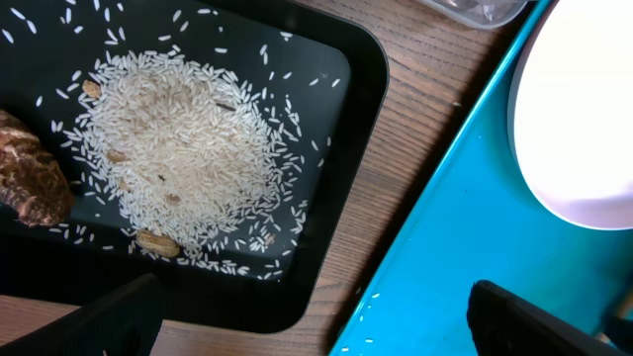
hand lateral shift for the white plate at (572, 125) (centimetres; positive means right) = 16.8
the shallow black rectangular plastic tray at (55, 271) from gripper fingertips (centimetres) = 19.5
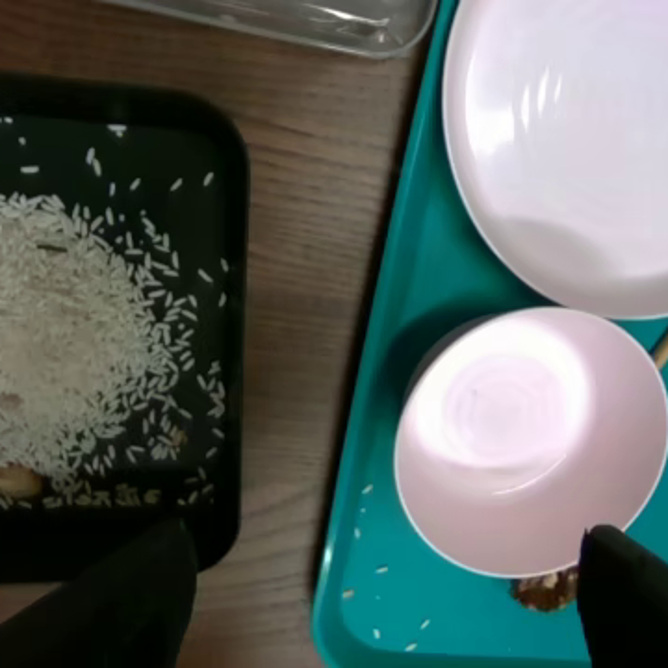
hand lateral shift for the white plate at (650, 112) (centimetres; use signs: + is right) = 11.6
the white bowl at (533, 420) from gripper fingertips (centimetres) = 21.0
